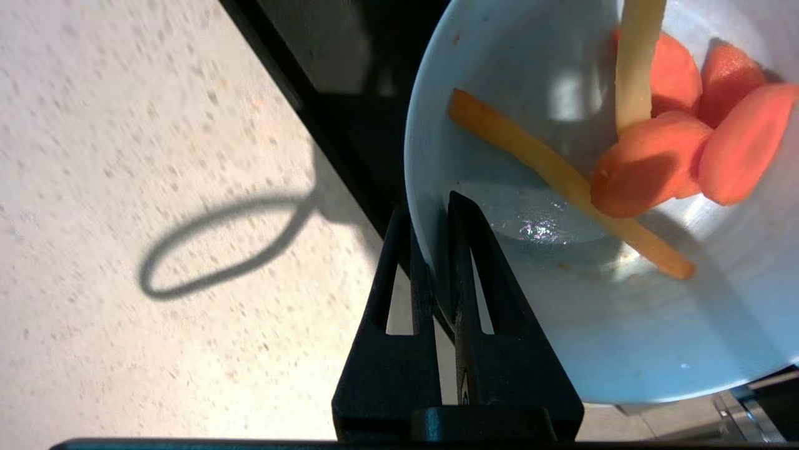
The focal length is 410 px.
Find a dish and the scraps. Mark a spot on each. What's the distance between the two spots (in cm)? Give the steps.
Dish: at (623, 337), depth: about 13.8 cm
Scraps: at (650, 169), depth: about 11.9 cm
Gap across the image: about 5.5 cm
Depth gap = 13.8 - 11.9 = 1.9 cm
Distance = sqrt(gap across the image^2 + depth gap^2) = sqrt(5.5^2 + 1.9^2) = 5.8 cm
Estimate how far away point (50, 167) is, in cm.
18.0
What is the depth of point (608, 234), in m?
0.146
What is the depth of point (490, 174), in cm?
14.4
